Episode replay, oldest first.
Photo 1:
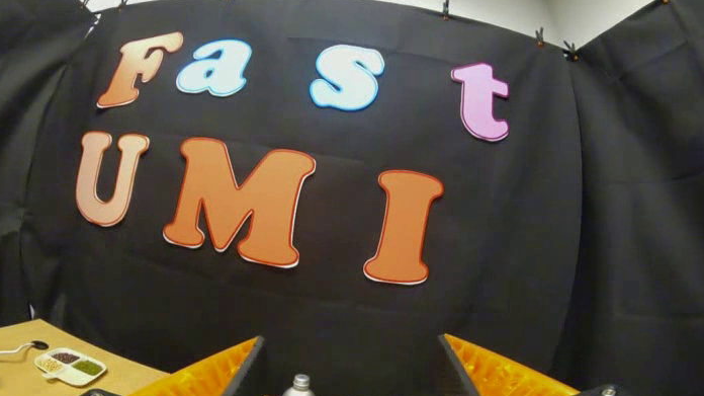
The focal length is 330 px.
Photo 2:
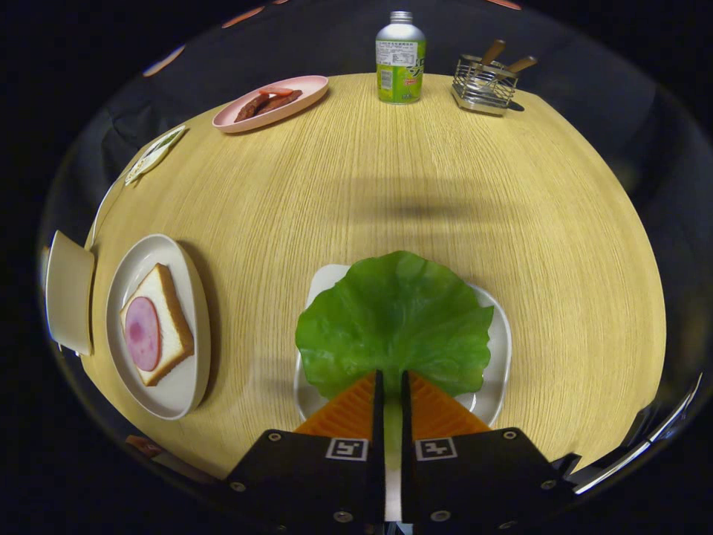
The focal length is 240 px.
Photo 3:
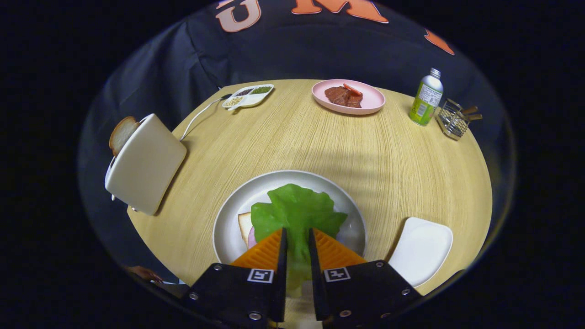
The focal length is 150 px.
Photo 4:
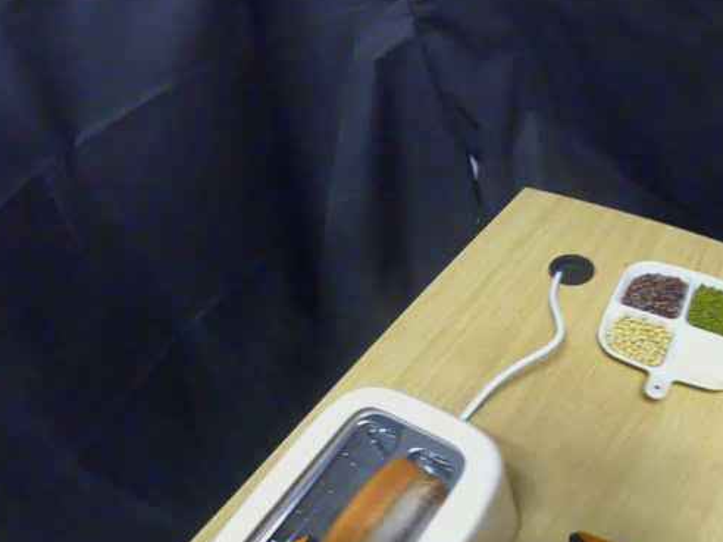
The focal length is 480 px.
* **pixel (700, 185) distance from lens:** 0.589 metres
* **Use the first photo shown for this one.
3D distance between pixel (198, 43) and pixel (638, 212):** 1.516 metres
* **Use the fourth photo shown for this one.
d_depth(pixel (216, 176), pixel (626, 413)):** 0.364 metres
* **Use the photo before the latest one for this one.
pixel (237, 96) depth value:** 0.428 metres
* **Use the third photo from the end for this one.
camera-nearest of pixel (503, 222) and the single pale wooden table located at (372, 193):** pixel (503, 222)
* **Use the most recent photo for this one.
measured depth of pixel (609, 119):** 0.668 metres
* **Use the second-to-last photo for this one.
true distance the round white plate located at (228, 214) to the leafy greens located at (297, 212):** 0.109 metres
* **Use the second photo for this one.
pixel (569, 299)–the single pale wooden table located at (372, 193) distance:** 0.194 metres
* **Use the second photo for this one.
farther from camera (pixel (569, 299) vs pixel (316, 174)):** pixel (316, 174)
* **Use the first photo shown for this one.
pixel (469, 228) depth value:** 0.814 metres
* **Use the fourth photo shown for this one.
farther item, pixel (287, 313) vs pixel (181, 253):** pixel (287, 313)
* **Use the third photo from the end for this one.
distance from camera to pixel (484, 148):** 0.209 metres
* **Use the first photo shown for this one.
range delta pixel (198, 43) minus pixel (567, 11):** -0.253 metres
